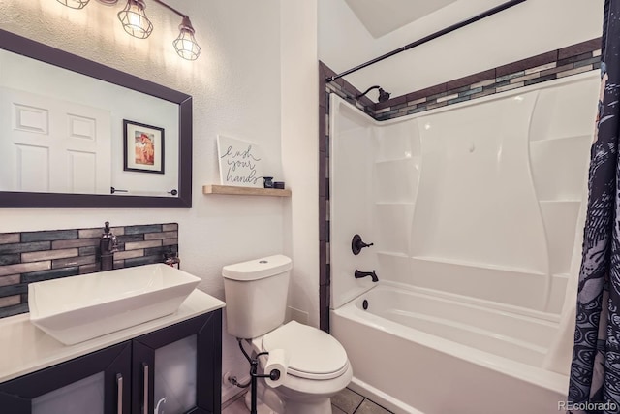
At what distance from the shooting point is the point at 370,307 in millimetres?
2105

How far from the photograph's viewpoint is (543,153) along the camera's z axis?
1.69 meters

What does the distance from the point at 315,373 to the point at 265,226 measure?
997 millimetres

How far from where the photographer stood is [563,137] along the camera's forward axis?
162 cm

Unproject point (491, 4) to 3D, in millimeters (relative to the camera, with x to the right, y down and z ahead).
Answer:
(1444, -1610, 1942)

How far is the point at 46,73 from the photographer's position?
949 millimetres

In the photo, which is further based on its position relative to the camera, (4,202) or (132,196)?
(132,196)

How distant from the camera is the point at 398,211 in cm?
231

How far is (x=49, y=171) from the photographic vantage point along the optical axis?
3.16 ft

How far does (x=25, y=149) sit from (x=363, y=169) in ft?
6.72

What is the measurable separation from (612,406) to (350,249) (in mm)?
1433

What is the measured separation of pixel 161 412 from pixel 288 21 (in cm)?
243

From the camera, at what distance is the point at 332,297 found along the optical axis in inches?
70.1

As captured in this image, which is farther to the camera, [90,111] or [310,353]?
[310,353]

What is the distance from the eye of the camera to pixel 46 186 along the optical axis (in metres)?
0.95

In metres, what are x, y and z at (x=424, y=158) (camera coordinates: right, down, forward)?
(1.01, -0.43, 2.15)

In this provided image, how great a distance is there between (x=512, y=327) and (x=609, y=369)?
115cm

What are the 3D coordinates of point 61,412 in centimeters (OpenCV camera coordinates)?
(-70, 58, 69)

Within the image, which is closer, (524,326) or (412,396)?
(412,396)

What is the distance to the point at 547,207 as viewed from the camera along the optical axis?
1.68 metres

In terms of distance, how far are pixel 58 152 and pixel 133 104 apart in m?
0.37

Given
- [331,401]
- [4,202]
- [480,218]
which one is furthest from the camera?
[480,218]

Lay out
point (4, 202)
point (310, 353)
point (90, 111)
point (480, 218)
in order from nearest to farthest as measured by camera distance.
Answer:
1. point (4, 202)
2. point (90, 111)
3. point (310, 353)
4. point (480, 218)
